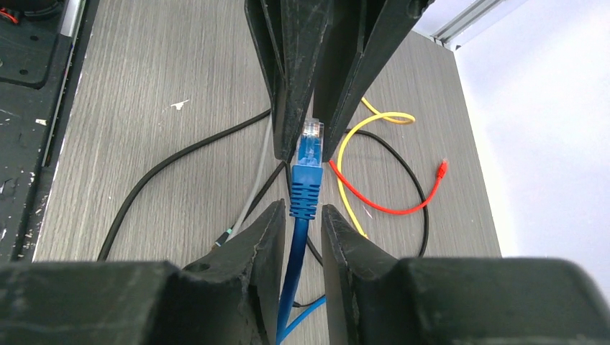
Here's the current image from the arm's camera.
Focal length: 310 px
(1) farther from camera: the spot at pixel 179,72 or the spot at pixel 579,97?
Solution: The spot at pixel 579,97 sits farther back.
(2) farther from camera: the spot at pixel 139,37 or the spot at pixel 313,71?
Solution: The spot at pixel 139,37 sits farther back.
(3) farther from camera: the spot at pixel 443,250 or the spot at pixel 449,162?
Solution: The spot at pixel 449,162 sits farther back.
